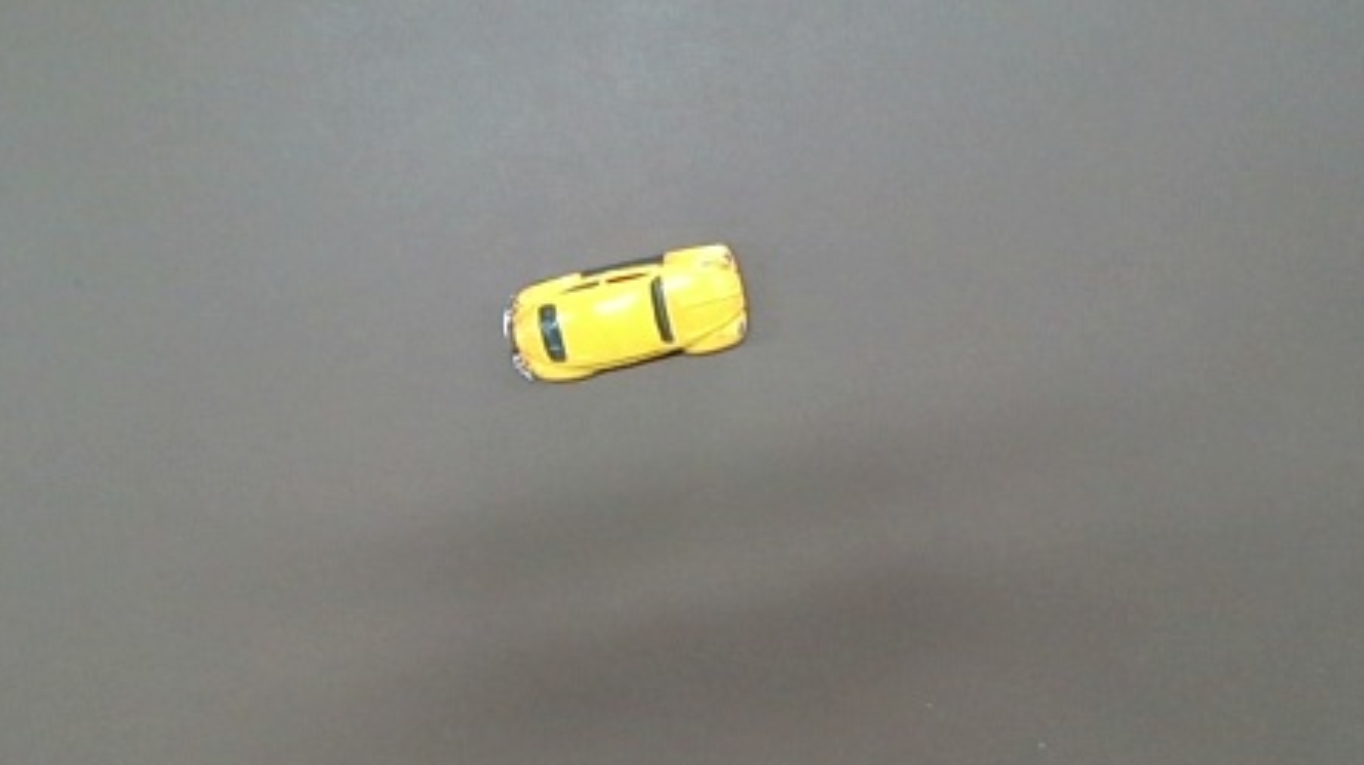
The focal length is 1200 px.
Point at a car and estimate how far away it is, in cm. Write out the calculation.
Position in the image: (625, 314)
Endpoints: (507, 339), (745, 291)
Apparent size = sqrt((745 - 507)^2 + (339 - 291)^2) = 243 px
Actual size: about 11.0 cm
Depth = focal length * actual size / apparent size = 1200 * 11.0 / 243 = 54.3 cm
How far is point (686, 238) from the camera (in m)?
0.548
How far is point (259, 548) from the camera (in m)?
0.582
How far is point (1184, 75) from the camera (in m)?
0.528
